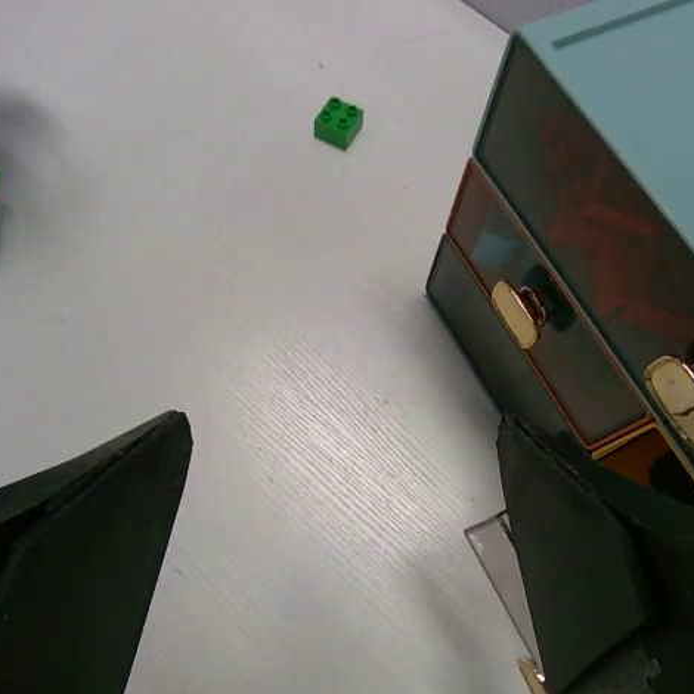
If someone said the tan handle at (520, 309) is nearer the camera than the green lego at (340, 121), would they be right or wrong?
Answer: Right
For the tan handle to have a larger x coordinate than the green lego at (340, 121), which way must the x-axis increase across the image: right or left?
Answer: Right
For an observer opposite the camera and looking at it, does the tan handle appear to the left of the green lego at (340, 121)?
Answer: Yes
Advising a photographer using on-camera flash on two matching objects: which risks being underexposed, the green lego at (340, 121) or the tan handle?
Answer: The green lego
